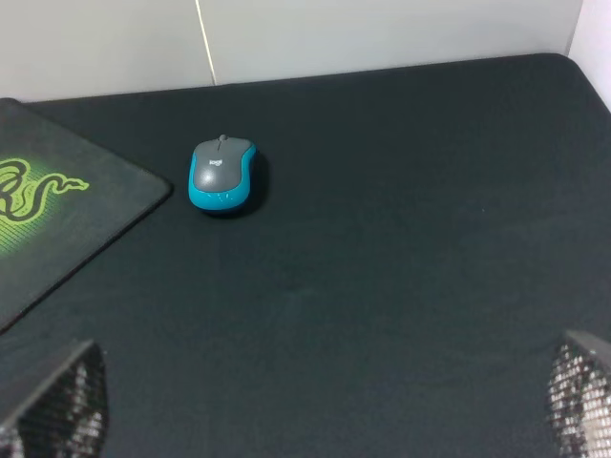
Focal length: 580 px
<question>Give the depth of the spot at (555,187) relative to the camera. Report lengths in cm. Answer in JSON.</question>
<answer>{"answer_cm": 50.0}</answer>
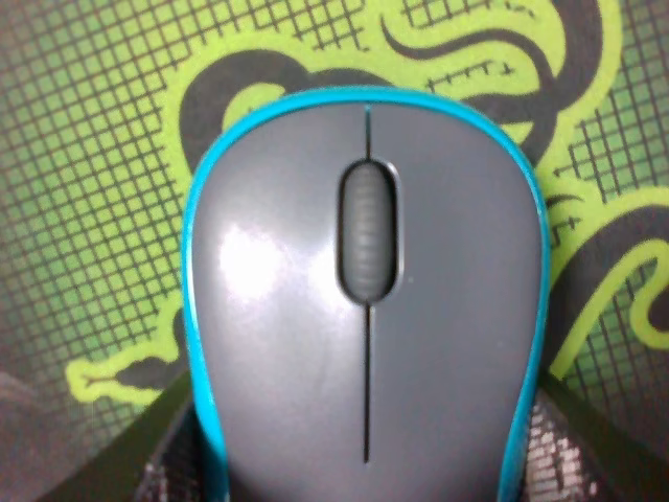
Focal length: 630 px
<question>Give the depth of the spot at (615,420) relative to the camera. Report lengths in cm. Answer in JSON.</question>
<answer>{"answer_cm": 9.6}</answer>
